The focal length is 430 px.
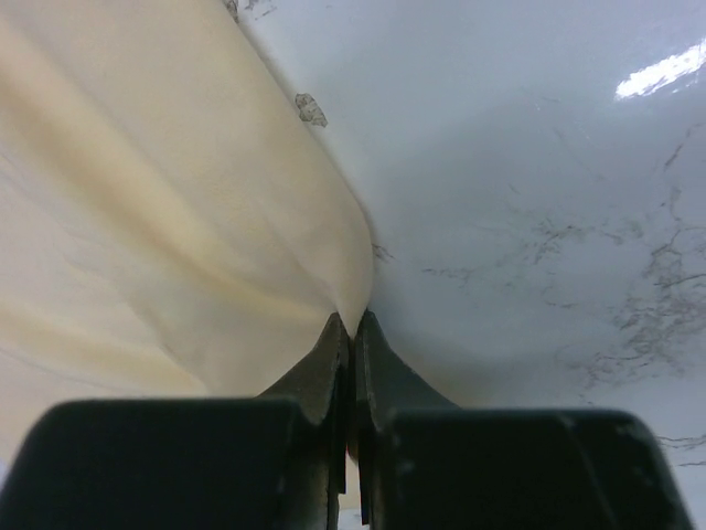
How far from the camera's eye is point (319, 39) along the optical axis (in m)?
0.111

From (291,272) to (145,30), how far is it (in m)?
0.083

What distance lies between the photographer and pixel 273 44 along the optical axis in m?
0.116

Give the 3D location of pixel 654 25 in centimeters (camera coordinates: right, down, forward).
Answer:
(6.0, -4.8, 8.6)

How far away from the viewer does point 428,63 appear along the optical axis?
0.105 meters

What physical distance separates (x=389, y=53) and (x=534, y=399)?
0.115 metres

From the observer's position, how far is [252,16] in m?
0.114

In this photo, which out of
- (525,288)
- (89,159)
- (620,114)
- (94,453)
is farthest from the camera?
(89,159)

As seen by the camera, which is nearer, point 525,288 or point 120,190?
point 525,288

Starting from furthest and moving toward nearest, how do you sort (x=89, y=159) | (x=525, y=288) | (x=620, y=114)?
(x=89, y=159) → (x=525, y=288) → (x=620, y=114)

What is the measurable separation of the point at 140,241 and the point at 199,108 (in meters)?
0.061

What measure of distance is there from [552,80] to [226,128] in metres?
0.089

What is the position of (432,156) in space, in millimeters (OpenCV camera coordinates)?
(20, -29, 115)

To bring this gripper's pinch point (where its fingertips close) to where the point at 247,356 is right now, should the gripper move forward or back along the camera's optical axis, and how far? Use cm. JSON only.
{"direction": "forward", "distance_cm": 2.9}

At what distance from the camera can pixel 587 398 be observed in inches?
5.32

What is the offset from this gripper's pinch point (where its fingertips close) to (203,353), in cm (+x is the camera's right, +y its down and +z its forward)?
(-6.5, 1.9, 3.6)

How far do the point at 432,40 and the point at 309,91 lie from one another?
0.118 feet

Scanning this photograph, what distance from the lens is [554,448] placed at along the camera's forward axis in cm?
3.2

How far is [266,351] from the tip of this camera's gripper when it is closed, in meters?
0.045

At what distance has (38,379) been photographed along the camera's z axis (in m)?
0.247

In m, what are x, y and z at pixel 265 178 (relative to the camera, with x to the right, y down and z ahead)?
(-0.029, -0.027, 0.133)

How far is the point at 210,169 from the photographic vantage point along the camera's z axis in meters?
0.138

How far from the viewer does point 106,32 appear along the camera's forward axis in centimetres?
12.6

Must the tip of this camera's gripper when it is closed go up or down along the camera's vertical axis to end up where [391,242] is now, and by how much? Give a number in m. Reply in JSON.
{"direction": "up", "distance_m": 0.026}

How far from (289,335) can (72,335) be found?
0.129m

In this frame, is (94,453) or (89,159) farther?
(89,159)

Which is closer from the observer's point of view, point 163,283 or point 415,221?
point 415,221
